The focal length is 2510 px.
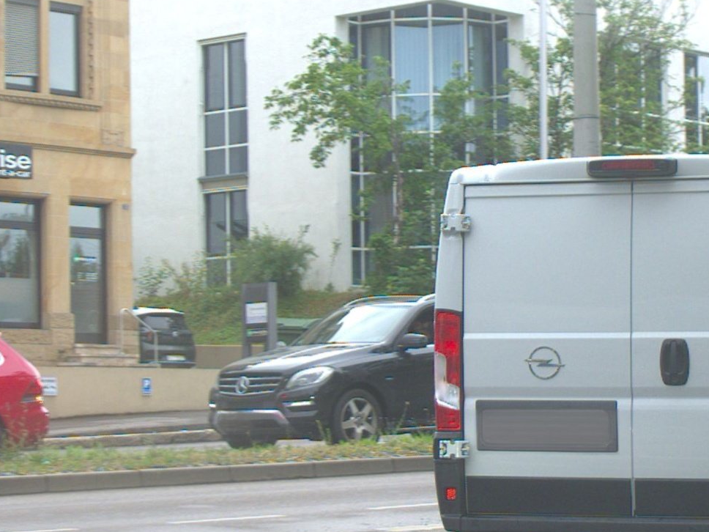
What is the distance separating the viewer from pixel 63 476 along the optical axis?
810 inches

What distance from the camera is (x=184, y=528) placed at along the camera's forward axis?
16.3 meters

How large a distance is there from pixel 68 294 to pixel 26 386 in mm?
22522

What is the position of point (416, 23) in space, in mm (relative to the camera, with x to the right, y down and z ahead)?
(1395, -5417, 56724)

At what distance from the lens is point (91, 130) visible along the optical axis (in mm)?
47018

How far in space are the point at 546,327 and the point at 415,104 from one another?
147ft

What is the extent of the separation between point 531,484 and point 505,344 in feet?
2.19

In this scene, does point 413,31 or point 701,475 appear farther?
point 413,31

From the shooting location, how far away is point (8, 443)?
23.6 m

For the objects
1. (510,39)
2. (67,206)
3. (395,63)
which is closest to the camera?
(67,206)

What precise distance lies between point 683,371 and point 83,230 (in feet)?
117

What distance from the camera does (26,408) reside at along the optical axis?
78.4 ft

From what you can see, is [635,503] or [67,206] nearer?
[635,503]

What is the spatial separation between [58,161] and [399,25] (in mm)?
13066

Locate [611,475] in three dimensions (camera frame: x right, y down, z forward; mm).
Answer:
(1207, 974, 11811)

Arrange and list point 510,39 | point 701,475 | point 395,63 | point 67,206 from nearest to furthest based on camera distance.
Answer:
point 701,475
point 67,206
point 395,63
point 510,39

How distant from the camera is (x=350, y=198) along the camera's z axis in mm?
56482

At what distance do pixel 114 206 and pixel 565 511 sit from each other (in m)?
37.0

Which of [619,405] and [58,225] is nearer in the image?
[619,405]

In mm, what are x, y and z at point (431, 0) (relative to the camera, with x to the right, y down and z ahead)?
(1702, -5824, 55721)

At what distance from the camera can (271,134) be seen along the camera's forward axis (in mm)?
58034

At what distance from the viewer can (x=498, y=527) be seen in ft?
39.1

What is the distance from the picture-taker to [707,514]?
11.7m
